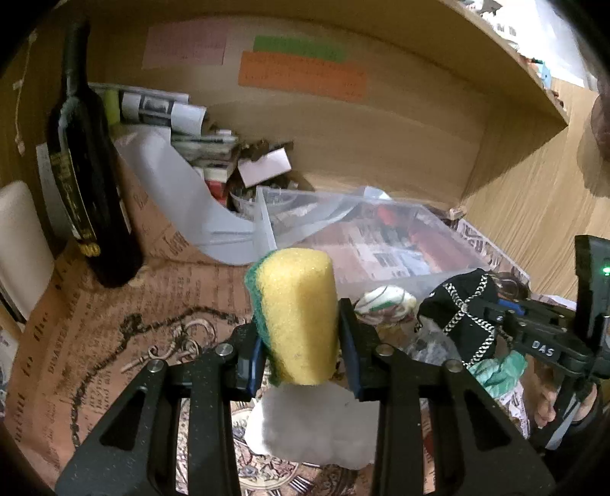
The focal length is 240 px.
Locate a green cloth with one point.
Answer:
(496, 370)

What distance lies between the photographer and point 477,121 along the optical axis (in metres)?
0.36

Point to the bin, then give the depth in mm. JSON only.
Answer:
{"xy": [450, 237], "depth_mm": 280}

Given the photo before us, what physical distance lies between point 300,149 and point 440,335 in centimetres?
34.8

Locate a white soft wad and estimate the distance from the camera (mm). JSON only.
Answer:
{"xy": [313, 424], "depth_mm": 129}

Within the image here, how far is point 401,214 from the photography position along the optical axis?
0.35m

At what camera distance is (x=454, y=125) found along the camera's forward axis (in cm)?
36.9

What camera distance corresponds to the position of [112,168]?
16.2cm

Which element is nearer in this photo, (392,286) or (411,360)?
(411,360)

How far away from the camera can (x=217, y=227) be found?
0.956 ft

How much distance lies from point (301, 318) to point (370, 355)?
0.03m

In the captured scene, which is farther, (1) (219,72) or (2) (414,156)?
(2) (414,156)

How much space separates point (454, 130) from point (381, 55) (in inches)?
8.70

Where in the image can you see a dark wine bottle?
(88, 183)

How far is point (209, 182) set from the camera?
0.918ft

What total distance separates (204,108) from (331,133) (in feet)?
0.74

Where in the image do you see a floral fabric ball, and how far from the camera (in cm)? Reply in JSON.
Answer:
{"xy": [385, 301], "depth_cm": 14.7}

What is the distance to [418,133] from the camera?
0.38 meters

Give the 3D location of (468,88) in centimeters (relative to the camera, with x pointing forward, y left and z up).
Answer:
(31.3, -34.0, 32.9)

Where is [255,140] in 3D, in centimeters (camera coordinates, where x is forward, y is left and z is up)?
(35.7, 8.2, 17.7)

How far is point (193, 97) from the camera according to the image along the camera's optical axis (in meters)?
0.29

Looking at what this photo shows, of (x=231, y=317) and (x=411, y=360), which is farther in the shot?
(x=231, y=317)
